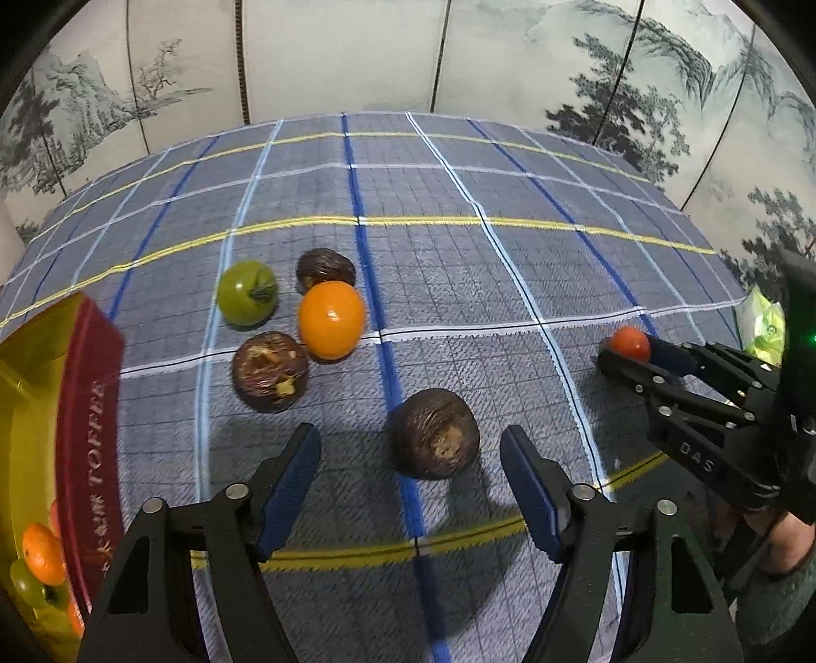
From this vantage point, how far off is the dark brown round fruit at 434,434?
12.0cm
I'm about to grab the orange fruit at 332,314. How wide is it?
3.3cm
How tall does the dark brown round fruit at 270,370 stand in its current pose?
2.6cm
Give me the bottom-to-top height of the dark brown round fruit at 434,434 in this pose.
2.7cm
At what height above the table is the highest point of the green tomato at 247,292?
3.1cm
